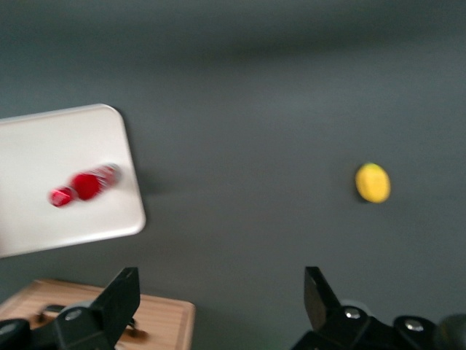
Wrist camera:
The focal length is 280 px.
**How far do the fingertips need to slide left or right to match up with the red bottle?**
left by 23 cm

